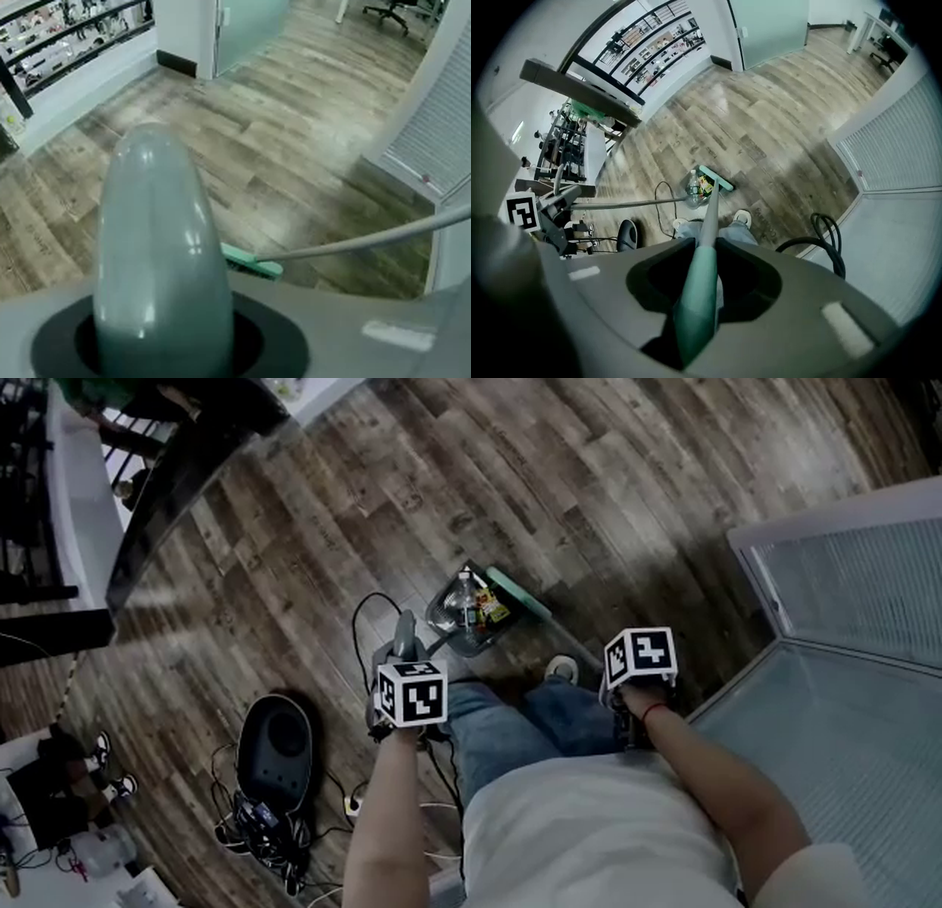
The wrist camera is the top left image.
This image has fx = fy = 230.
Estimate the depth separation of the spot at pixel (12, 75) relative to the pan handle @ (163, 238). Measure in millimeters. 494 mm
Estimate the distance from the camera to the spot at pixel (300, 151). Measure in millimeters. 1033 mm
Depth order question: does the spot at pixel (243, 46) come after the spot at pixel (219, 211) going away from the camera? Yep
